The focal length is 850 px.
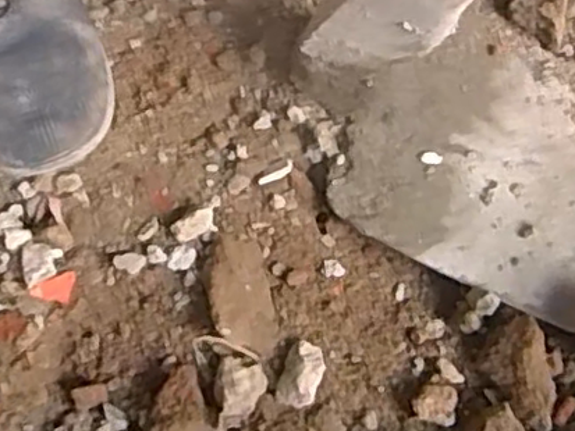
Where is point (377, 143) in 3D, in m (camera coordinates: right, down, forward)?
(0.054, -0.043, 0.504)

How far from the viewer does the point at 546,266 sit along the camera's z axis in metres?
0.486

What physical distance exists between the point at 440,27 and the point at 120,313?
0.827 feet

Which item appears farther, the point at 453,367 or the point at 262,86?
the point at 262,86

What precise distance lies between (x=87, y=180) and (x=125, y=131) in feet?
0.123

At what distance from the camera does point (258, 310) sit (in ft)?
1.604

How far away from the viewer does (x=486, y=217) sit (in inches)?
19.77

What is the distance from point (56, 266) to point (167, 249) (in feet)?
0.207

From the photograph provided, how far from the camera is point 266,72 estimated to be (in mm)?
537

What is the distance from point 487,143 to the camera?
1.694ft

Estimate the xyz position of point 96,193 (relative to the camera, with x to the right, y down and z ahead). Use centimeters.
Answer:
(-11.3, -1.3, 52.6)

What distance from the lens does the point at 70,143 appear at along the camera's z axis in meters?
0.502

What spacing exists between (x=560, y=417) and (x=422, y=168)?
16.5 centimetres

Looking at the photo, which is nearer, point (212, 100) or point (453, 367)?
point (453, 367)

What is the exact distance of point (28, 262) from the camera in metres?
0.509

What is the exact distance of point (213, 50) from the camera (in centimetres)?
55.7

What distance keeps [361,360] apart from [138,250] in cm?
14.6

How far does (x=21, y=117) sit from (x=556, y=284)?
32.1cm

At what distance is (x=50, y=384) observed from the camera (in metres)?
0.510

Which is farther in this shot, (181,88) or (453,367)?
(181,88)

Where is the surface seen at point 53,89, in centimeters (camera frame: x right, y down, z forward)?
(-13.2, -7.3, 50.5)
